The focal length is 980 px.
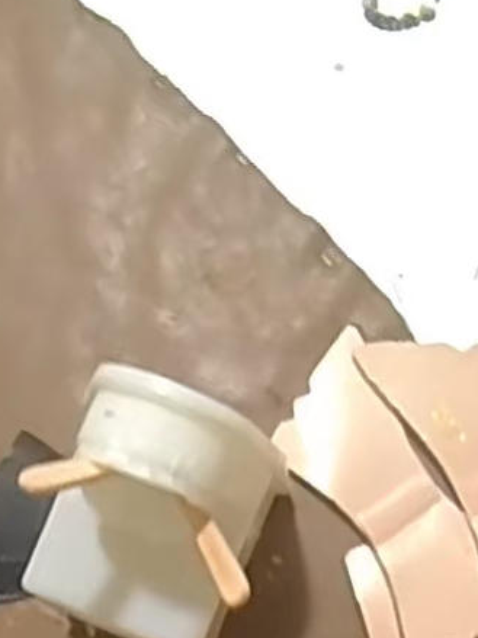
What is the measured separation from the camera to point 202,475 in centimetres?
44.1

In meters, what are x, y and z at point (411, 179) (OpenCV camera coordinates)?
(0.120, -0.096, 0.691)

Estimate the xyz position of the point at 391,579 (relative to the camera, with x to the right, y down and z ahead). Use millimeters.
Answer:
(94, 160, 593)

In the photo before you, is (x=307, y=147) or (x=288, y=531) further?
(x=307, y=147)

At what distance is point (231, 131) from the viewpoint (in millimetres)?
708

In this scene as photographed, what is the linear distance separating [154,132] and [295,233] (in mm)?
124

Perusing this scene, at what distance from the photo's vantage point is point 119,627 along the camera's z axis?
0.490 meters

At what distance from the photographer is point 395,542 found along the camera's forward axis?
0.601 meters

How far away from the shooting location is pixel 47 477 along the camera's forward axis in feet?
1.388

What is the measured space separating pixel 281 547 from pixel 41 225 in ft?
0.903

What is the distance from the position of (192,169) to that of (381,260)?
14.7cm

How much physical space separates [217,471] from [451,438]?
0.221m

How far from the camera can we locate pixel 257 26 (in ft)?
2.416

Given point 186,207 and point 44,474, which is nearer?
point 44,474

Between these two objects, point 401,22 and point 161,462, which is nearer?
point 161,462

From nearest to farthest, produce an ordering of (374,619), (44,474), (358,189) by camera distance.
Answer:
(44,474) < (374,619) < (358,189)

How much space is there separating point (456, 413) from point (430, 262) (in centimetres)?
11.3

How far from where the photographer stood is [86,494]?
493 millimetres

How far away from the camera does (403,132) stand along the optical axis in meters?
0.701

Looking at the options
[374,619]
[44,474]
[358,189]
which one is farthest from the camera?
[358,189]

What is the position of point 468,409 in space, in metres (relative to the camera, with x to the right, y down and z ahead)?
(0.145, 0.057, 0.616)

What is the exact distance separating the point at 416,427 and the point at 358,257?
0.415 feet

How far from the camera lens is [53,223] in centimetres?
69.0
